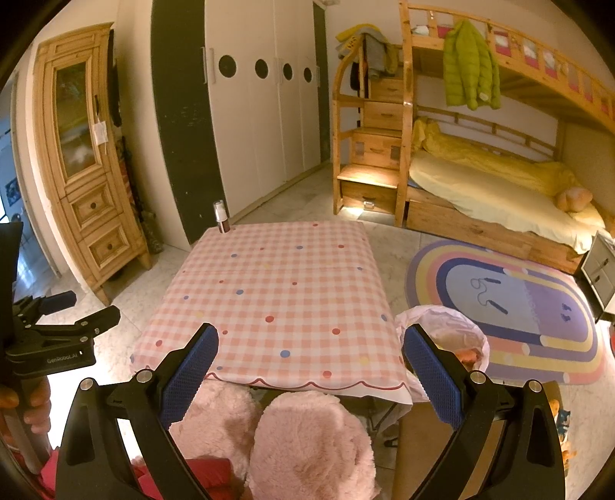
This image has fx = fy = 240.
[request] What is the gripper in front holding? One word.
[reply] Nothing
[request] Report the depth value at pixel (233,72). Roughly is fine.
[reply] The distance from the camera to pixel (233,72) comes out to 111 centimetres.
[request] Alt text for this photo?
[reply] A gripper's view of a bedroom with a cloth-covered table, a wooden bunk bed and a colourful rug.
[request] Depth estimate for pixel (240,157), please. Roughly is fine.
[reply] The camera sees pixel (240,157) at a depth of 147 centimetres.
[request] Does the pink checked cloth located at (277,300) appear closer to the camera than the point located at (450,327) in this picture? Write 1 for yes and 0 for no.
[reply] 1
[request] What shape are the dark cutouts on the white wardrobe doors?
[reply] They are round.
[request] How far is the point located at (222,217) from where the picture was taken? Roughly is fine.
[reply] Judging by eye, the point located at (222,217) is 62 centimetres from the camera.
